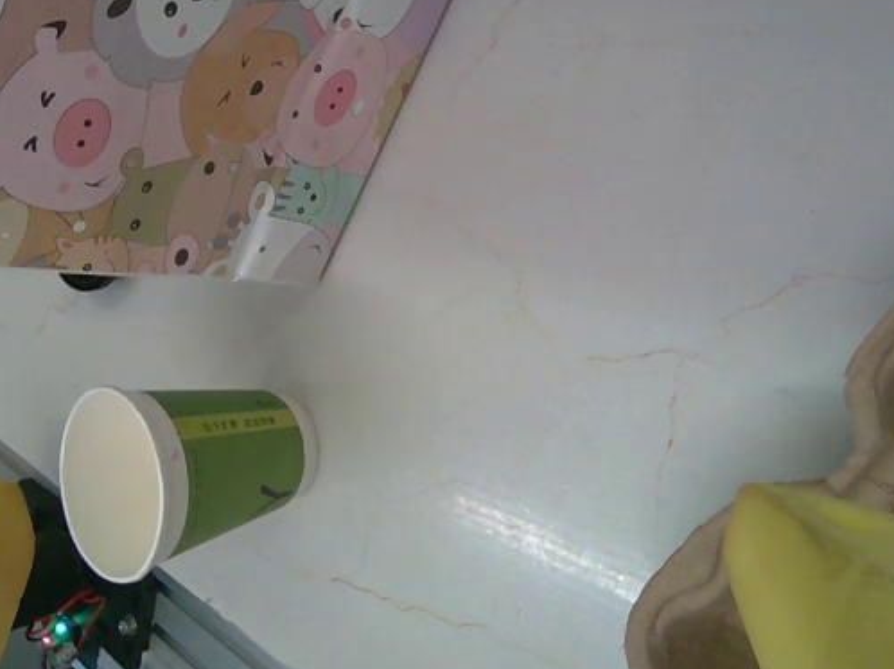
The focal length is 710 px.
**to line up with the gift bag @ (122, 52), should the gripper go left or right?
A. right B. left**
B

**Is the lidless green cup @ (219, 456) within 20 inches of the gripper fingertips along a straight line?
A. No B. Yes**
B

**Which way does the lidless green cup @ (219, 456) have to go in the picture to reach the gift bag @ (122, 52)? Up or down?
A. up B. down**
A

